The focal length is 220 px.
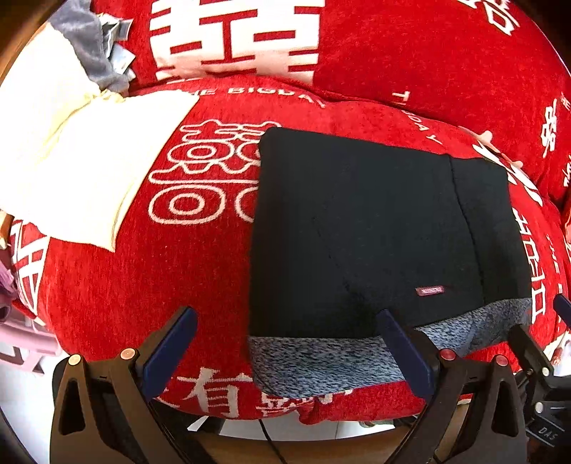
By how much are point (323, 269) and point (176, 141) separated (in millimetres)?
234

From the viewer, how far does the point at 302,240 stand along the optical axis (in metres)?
0.14

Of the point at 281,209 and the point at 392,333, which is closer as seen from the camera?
the point at 392,333

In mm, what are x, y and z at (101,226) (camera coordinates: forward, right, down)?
(162, -186, -18)

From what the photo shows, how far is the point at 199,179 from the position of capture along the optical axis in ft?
0.68

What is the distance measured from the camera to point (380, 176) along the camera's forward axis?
0.16 metres

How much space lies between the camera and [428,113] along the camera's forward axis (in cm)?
34.5

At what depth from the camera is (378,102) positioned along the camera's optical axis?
364 mm

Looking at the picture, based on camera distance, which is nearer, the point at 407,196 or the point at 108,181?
the point at 407,196

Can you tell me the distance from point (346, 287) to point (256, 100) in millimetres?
324

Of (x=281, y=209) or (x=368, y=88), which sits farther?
(x=368, y=88)

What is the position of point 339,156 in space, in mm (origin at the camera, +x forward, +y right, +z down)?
(165, 42, -70)

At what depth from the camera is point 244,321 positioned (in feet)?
0.55

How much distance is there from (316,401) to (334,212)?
0.562 ft

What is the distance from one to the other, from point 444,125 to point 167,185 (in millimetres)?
533

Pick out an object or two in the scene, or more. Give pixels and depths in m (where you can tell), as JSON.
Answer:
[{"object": "red sofa seat cushion", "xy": [143, 286], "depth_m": 0.161}, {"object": "black pants", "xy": [375, 228], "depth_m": 0.142}, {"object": "cream cloth", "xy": [71, 154]}, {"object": "small pink label", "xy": [431, 290], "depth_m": 0.125}, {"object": "grey cloth", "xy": [89, 43]}, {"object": "folded grey-blue knit garment", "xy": [321, 361], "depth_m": 0.107}]

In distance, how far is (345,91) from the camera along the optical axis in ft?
1.19

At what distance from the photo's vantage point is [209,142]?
233mm
